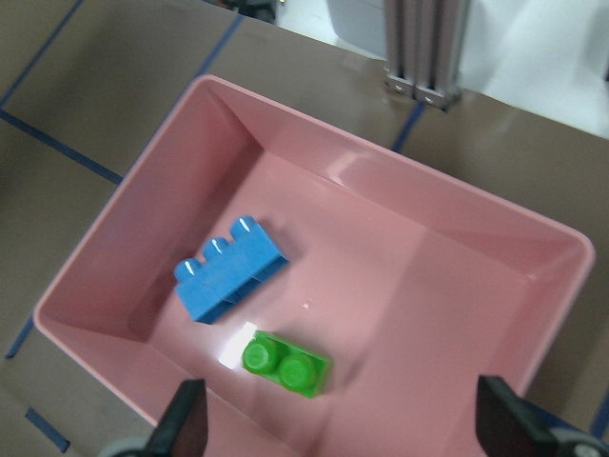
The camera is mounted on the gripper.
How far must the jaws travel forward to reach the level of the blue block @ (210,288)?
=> Approx. 22.5 centimetres.
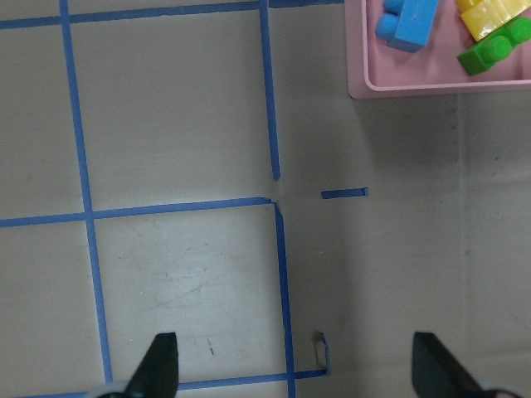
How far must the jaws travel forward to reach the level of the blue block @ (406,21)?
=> Approx. 31.0 centimetres.
